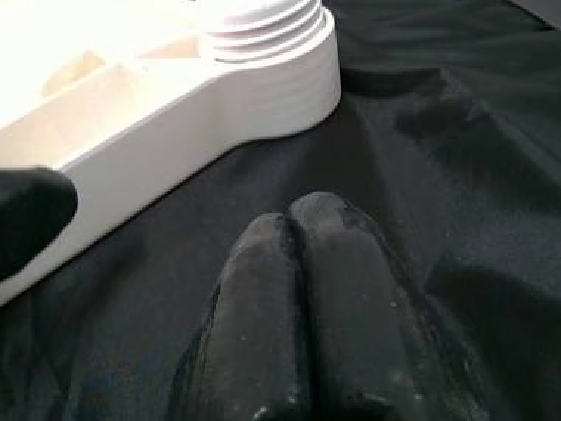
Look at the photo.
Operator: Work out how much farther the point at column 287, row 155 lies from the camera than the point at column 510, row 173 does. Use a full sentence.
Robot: With the point at column 510, row 173 set to zero depth, the point at column 287, row 155 sits at 33 millimeters.
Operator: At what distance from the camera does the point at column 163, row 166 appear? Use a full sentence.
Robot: In this image, the depth of the point at column 163, row 166 is roughly 218 millimeters.
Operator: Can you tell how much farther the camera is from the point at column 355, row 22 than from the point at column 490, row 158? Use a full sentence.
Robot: Depth-wise, the point at column 355, row 22 exceeds the point at column 490, row 158 by 100 millimeters.
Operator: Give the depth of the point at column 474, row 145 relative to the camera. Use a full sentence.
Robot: From the lens, the point at column 474, row 145 is about 215 millimeters away.
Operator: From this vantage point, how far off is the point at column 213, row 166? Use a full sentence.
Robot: In this image, the depth of the point at column 213, row 166 is roughly 233 millimeters.
